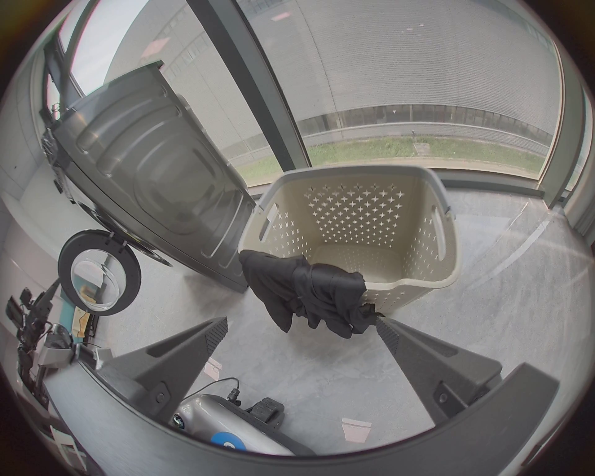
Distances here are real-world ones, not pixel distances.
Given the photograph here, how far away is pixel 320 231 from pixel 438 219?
389 mm

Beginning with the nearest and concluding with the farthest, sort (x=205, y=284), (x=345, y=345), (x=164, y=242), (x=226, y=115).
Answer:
1. (x=164, y=242)
2. (x=345, y=345)
3. (x=226, y=115)
4. (x=205, y=284)

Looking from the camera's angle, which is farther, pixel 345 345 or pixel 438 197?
pixel 345 345

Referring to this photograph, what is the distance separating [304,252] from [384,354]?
42.5 cm

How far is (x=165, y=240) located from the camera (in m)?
0.36

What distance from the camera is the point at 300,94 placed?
0.52m

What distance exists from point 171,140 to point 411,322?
0.89 metres

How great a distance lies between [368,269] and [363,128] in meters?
0.58

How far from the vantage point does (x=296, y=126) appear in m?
0.63

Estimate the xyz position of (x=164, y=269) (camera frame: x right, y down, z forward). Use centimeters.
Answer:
(-104.7, 24.6, 102.4)

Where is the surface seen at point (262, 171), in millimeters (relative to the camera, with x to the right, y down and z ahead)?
(-209, -389, 887)

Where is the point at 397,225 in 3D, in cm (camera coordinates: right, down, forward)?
(28.5, -3.6, 41.5)

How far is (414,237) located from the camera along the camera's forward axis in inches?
14.45

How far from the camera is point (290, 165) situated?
656 mm

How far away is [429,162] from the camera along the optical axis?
1.956ft

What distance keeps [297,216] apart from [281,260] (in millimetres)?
245

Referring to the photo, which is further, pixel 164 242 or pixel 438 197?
pixel 164 242

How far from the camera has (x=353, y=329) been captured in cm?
34.5

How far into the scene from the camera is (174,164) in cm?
36.4

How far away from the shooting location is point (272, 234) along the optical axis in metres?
0.42

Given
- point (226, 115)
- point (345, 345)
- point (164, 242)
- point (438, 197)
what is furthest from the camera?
point (226, 115)

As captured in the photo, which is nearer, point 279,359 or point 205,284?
point 279,359

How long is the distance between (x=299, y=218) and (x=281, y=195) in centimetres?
10.7
